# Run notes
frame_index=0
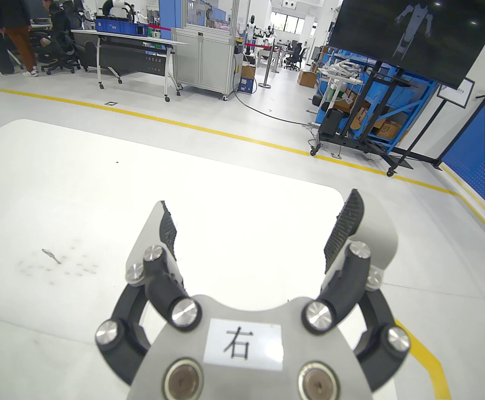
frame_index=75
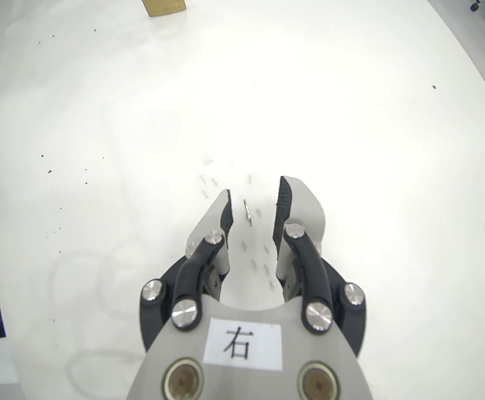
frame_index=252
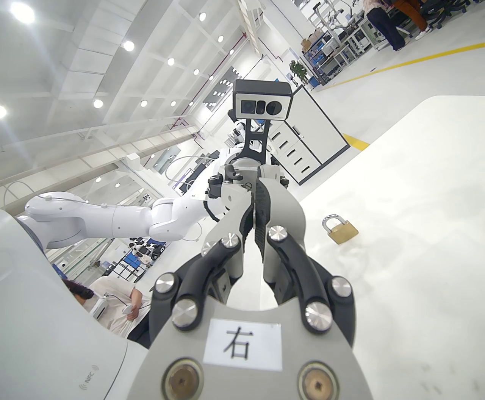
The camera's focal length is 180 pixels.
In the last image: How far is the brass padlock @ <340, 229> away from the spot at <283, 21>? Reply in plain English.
Somewhere around 6.37 m.
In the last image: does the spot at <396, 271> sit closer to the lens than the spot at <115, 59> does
Yes
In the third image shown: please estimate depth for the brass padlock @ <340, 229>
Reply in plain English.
Around 0.33 m.
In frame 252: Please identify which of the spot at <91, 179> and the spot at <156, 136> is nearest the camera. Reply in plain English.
Going with the spot at <91, 179>.
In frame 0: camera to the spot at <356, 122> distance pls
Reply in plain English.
2.54 m from the camera.
